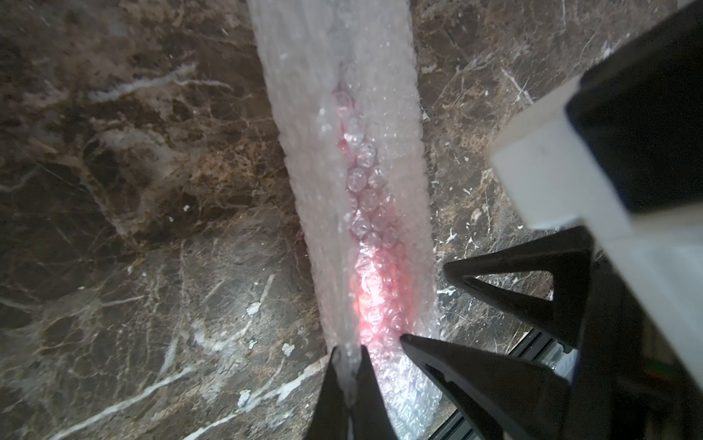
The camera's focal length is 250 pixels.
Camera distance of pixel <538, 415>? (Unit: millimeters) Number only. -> 74
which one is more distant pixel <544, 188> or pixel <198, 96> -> pixel <198, 96>
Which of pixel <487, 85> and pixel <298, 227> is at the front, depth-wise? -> pixel <298, 227>
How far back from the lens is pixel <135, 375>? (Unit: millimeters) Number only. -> 136
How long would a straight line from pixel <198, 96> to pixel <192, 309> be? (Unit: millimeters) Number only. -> 111
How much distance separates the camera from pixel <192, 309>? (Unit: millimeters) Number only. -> 143
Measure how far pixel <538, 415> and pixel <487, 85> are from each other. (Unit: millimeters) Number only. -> 230
